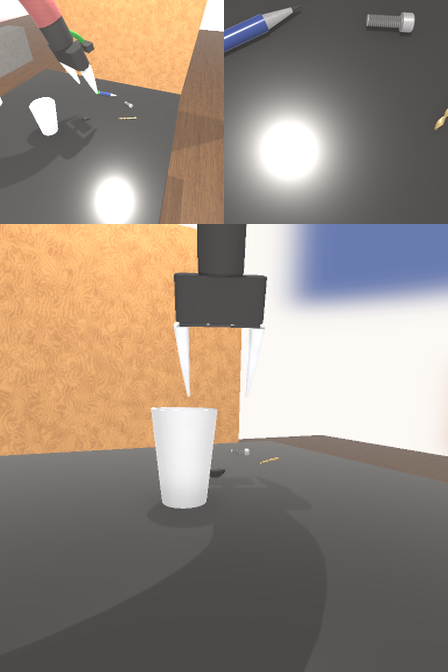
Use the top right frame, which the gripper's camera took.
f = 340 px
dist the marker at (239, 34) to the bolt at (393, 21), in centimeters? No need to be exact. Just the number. 12
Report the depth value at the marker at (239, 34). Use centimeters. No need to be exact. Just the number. 26
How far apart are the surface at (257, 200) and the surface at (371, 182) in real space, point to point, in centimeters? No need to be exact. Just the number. 8
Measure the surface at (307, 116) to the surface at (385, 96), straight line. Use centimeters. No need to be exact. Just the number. 6
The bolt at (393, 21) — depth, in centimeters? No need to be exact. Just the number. 27
